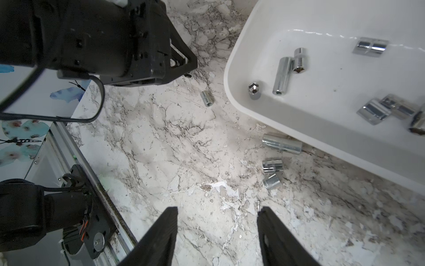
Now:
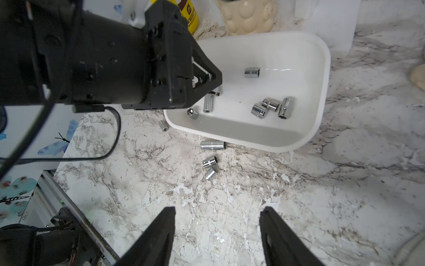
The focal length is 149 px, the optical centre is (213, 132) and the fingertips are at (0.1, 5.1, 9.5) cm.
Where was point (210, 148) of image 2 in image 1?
[275, 147]
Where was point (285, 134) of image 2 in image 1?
[413, 159]
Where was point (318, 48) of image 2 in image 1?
out of view
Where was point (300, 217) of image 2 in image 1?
out of view
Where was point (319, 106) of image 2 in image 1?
out of view
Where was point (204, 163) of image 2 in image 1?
[266, 165]
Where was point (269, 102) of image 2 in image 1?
[399, 103]
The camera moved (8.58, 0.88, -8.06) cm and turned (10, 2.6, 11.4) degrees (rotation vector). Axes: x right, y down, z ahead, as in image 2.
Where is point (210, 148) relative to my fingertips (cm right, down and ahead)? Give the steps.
In image 1: (275, 147)
Lens distortion: small
Corrected for the turn = (275, 147) rotated by (-10, -2.6, -11.4) degrees = (273, 161)
Disparity in x = 273 - 210 = 63 px
Pixels from centre = 273 - 213 = 60 px
Depth = (focal length × move right - pixels from centre × move ahead) / disparity = (149 × 8.58 - 60 × (-8.06)) / 63 = (1278.42 - (-483.6)) / 63 = 1762.02 / 63 = 28.0 cm
Right of the camera = (x - centre x) × depth / focal length = (210 - 213) × 28.0 / 149 = -0.6 cm
Down from the camera = (y - centre y) × depth / focal length = (148 - 132) × 28.0 / 149 = 3.0 cm
From the fingertips = (right, down, depth) - fingertips = (-0.6, 3.0, 28.0) - (0.1, 5.1, 9.5) = (-0.7, -2.1, 18.5) cm
Would the fingertips close on that exact spot? no
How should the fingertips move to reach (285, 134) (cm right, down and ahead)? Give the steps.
In image 1: (413, 159)
Lens distortion: small
Corrected for the turn = (413, 159) rotated by (-10, -2.6, -11.4) degrees = (403, 145)
Disparity in x = 403 - 285 = 118 px
Pixels from centre = 403 - 213 = 190 px
Depth = (focal length × move right - pixels from centre × move ahead) / disparity = (149 × 8.58 - 190 × (-8.06)) / 118 = (1278.42 - (-1531.4)) / 118 = 2809.82 / 118 = 23.8 cm
Right of the camera = (x - centre x) × depth / focal length = (285 - 213) × 23.8 / 149 = 11.5 cm
Down from the camera = (y - centre y) × depth / focal length = (134 - 132) × 23.8 / 149 = 0.3 cm
From the fingertips = (right, down, depth) - fingertips = (11.5, 0.3, 23.8) - (0.1, 5.1, 9.5) = (11.4, -4.8, 14.3) cm
Would the fingertips close on that exact spot? no
